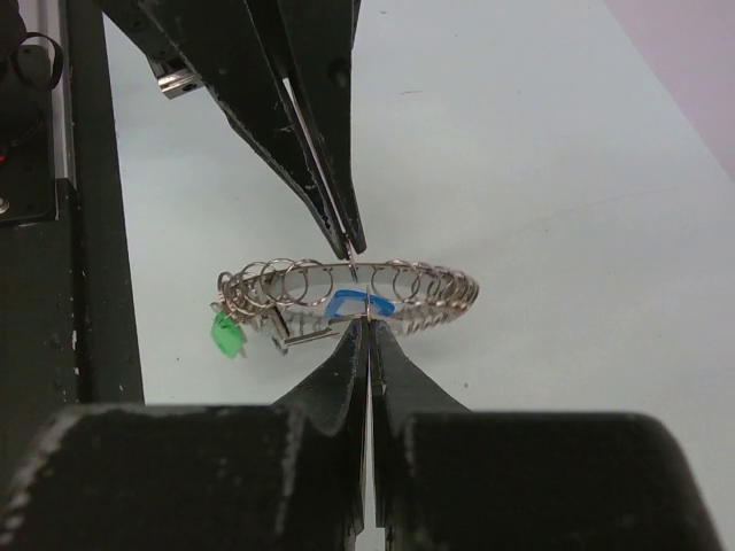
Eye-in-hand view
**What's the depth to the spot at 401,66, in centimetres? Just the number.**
53.6

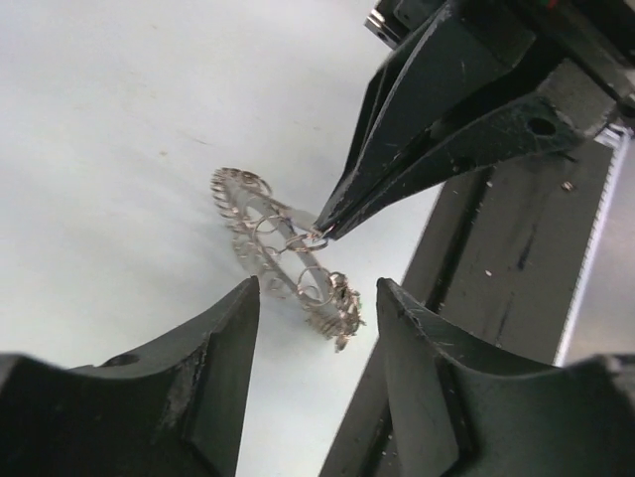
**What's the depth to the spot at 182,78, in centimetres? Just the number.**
37.0

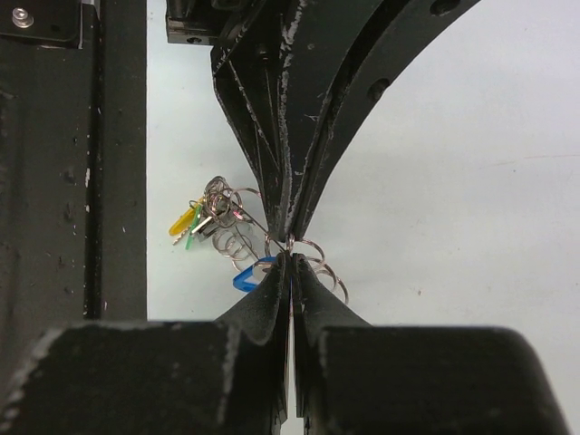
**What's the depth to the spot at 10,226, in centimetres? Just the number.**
25.5

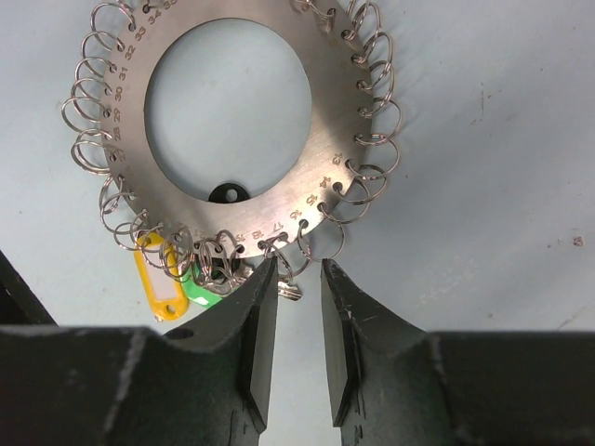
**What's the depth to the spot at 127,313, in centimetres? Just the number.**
21.2

